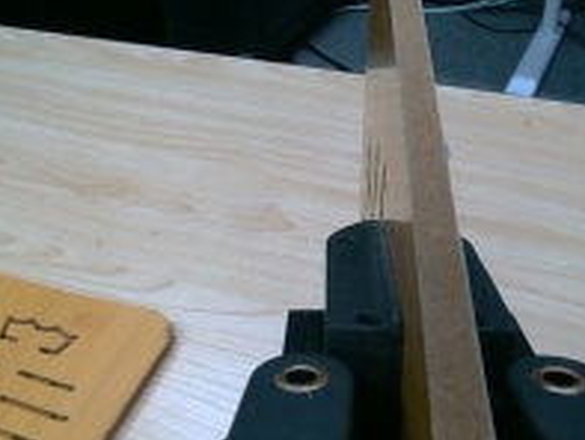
1. Depth reading at the point at column 126, row 55? Use millimeters.
576
2. The spot at column 423, row 269 — depth? Use millimeters.
75
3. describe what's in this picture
A black gripper holds a thin brown panel upright over a light wood-grain table, with a rounded-corner wooden board with dark markings at the lower left.
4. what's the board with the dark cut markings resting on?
the light wood-grain tabletop
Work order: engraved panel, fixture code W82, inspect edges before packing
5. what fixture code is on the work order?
W82
6. Distance from the spot at column 423, row 269 to the point at column 239, row 19? Use millimeters.
1600
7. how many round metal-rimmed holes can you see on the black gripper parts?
two
